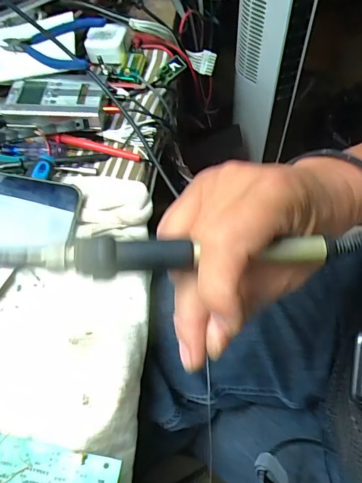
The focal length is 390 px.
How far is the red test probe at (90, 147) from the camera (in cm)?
40.5
